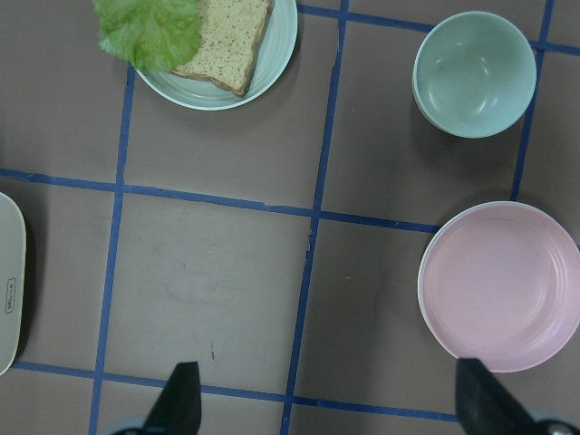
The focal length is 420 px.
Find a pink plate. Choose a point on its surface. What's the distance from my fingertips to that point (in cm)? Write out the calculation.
Where the fingertips would meet: at (324, 369), depth: about 16.0 cm
Pink plate: at (500, 269), depth: about 52.4 cm
Ahead = object depth - fingertip depth = 52.4 - 16.0 = 36.4 cm
Right of the fingertips: about 24.7 cm
Down from the fingertips: about 0.8 cm
Distance = sqrt(ahead^2 + right^2 + down^2) = sqrt(36.4^2 + 24.7^2 + 0.8^2) = 44.0 cm
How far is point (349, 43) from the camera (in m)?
0.51
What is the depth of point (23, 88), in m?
0.50
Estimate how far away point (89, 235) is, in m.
0.52
